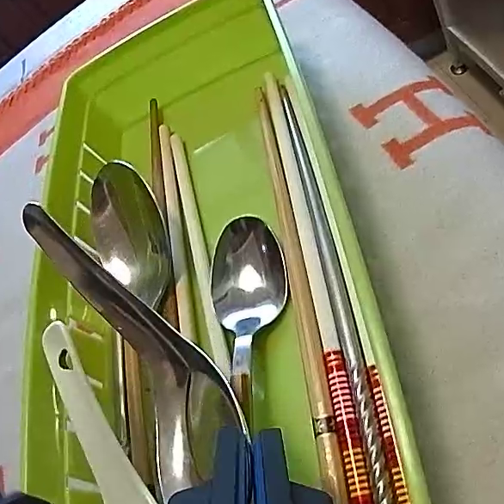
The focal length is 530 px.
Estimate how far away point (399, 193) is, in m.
0.18
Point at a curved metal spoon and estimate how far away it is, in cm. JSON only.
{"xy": [193, 401], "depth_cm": 14.7}
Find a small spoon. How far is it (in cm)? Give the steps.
Pixel: (246, 268)
Opposite edges: (249, 217), (249, 416)
Apparent span = 416 - 217 = 199 px
Physical span ≈ 7.2 cm
Distance = focal length * physical span / apparent span = 530 * 7.2 / 199 = 19.2 cm
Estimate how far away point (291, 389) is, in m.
0.17
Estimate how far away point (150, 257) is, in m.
0.20
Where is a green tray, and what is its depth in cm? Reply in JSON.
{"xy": [203, 58], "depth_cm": 25.4}
